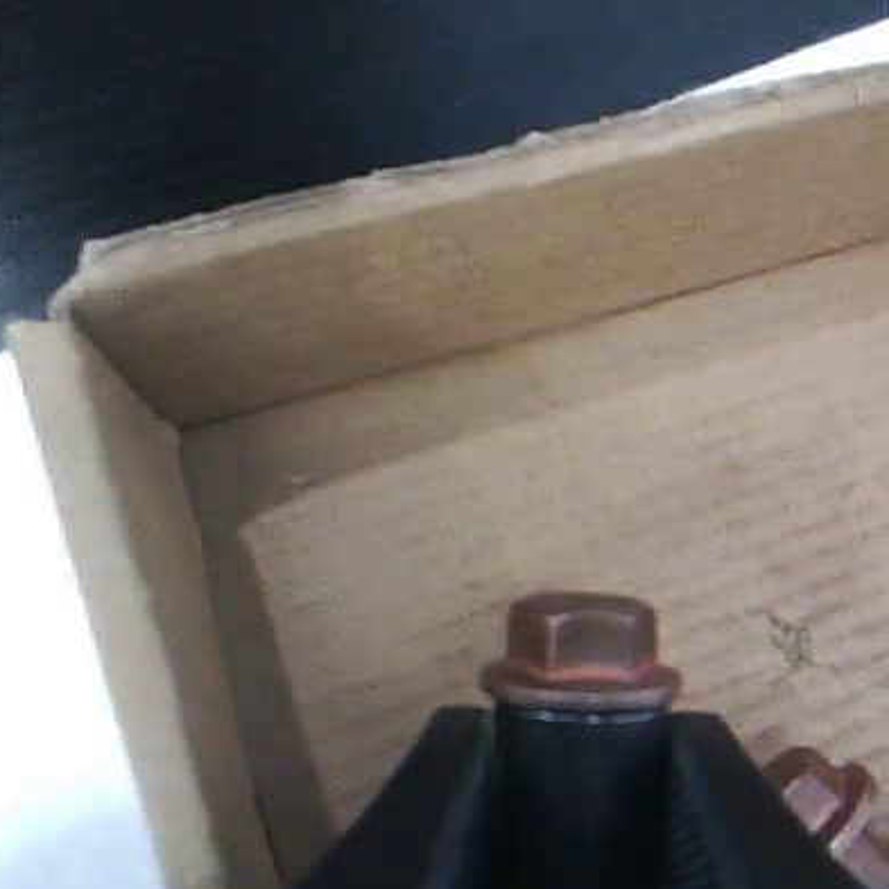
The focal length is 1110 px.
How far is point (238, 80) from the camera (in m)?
0.175
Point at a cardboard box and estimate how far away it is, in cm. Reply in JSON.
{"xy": [883, 369], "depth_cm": 18.0}
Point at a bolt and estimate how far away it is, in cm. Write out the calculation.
Position in the image: (580, 648)
Opposite edges: (579, 711), (586, 593)
Size in the image = √((586 − 579)² + (711 − 593)²) = 118 px
True size ≈ 1.2 cm
Distance = focal length × true size ÷ size in the image = 1110 × 1.2 ÷ 118 = 11.3 cm
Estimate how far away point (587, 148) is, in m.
0.136
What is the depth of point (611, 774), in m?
0.104
